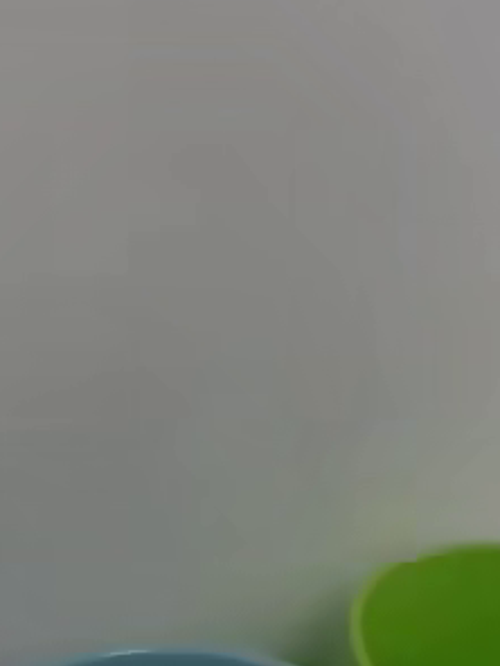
Give me the range from the camera to the surface at (70,482). Measure in m. Leave out the unit.
=> 0.283
Quick one: depth of the surface at (91,572)? Measure in m. Leave out the unit.
=> 0.299
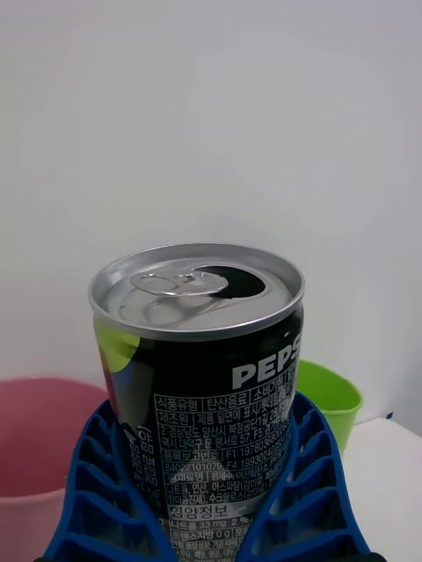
Give me the range from the camera to the surface at (95,152). Measure in m. Leave out the unit.
=> 0.349
Quick one: depth of the surface at (66,314)? Measure in m. Leave out the unit.
=> 0.378
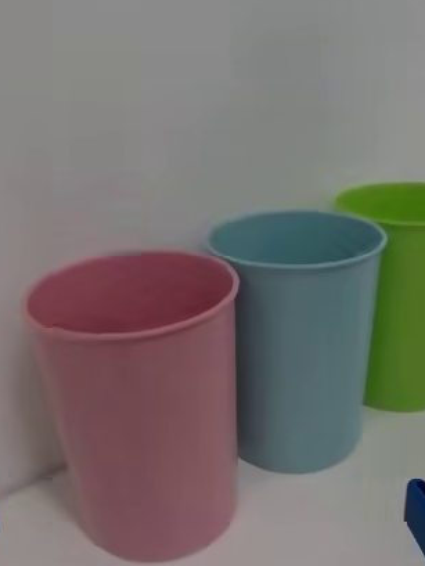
Give me the range from the camera to the surface at (378,479). Measure in m. Leave out the unit.
=> 0.514
Quick one: depth of the surface at (355,306)? Measure in m. Leave out the unit.
=> 0.472
